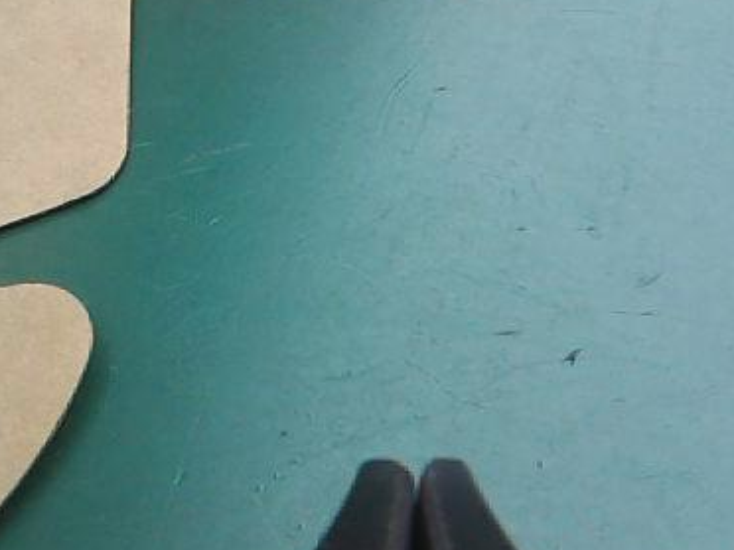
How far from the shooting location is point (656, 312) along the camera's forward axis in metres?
0.276

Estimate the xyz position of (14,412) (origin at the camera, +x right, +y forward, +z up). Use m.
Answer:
(-0.096, 0.270, -0.038)

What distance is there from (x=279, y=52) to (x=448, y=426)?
14.6 cm

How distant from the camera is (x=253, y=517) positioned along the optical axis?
0.834 feet

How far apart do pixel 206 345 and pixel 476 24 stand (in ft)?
0.479

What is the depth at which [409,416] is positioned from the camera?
265mm

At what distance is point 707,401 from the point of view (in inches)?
10.34

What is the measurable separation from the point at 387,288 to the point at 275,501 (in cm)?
6.9

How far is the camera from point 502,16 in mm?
335

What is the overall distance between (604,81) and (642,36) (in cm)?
2.4

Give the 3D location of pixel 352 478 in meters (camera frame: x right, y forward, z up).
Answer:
(-0.004, 0.258, -0.054)

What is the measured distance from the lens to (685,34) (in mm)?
327

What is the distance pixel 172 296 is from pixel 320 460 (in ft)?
0.221

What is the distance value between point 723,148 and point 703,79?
0.093ft

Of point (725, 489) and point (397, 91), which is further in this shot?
point (397, 91)

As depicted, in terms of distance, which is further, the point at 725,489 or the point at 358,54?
the point at 358,54

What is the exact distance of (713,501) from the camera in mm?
249

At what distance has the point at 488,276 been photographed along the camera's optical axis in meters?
0.285

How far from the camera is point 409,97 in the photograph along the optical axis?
1.049ft

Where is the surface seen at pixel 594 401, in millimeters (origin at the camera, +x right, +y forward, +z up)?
(62, 264, -34)
